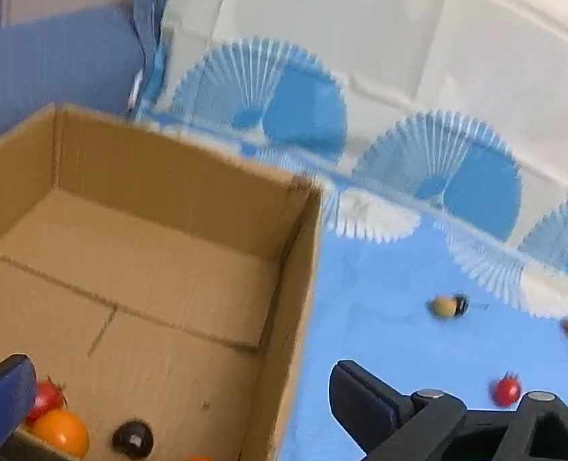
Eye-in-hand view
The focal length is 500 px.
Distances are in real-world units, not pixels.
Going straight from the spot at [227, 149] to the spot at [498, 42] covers 17.8 inches.
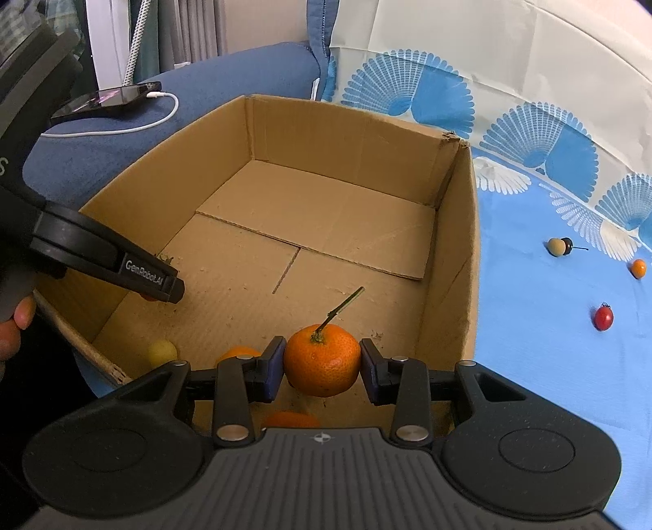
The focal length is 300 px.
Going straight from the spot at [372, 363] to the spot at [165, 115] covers 13.5 inches.
